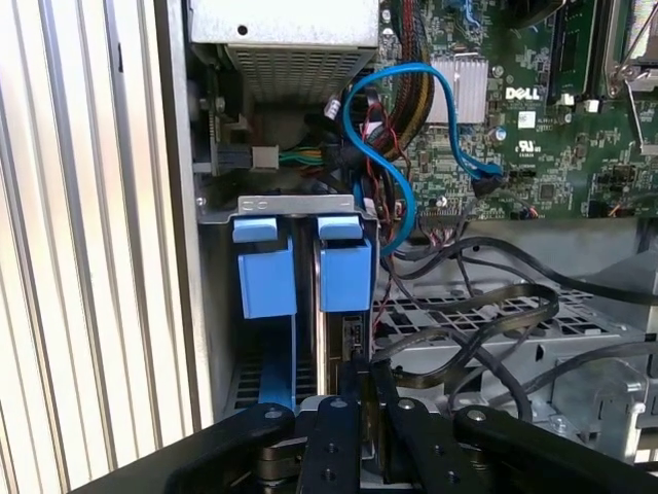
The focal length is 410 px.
How far does the point at [152, 58] lie from the point of view of this shot in inches? Return JSON. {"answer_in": 10.7}
How far away from the viewer does the empty blue caddy at [266, 279] sit in inches? Return JSON. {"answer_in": 6.3}
Give an estimate of the distance between the point at [152, 58] and the empty blue caddy at [266, 279]. I need it in inches. Return JSON. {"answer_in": 8.1}
Give me the depth of the point at [50, 379]. I need it in inches. Return JSON. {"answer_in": 11.9}
If you stretched a string from the point at [297, 15] straight to the point at [438, 216], how long would it be in inches? Return JSON. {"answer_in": 8.0}
I'd like to know the distance between the point at [487, 204] and the point at [596, 225]. I need it in inches. Return JSON. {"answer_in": 4.3}
